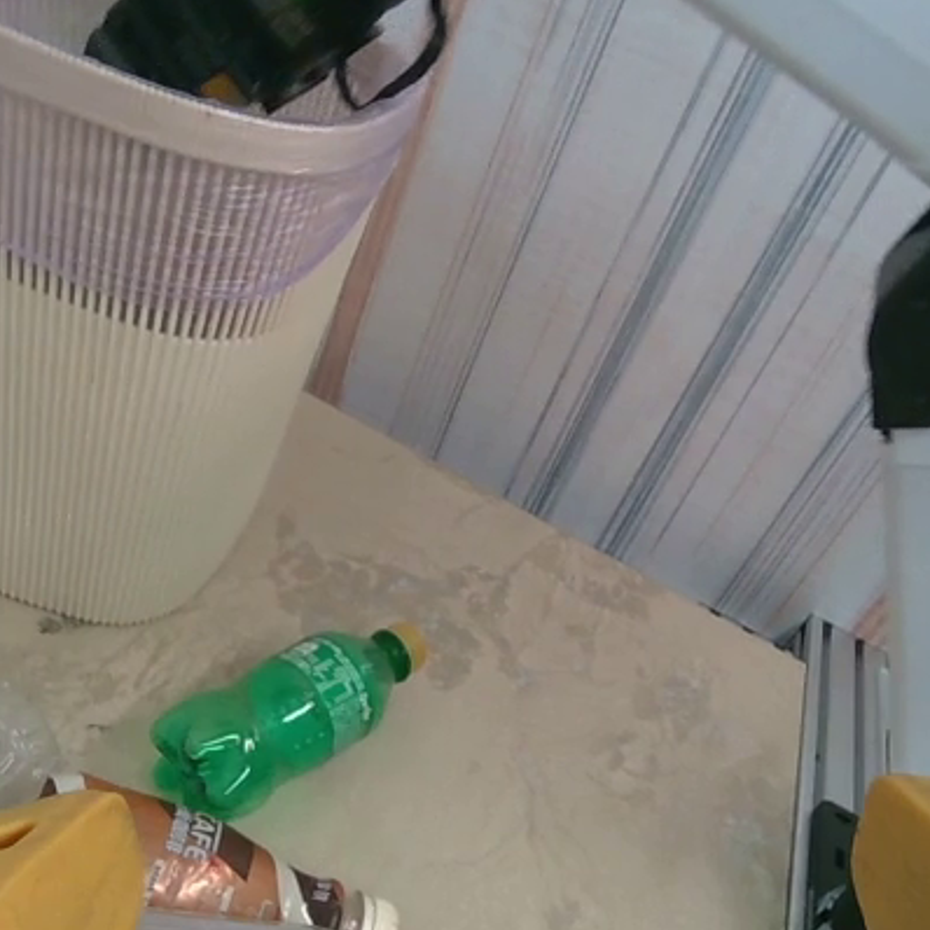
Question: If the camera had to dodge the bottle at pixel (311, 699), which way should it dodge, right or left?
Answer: right

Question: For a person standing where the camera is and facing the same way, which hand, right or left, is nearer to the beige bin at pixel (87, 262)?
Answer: left

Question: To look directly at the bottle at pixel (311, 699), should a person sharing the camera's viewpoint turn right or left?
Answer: left

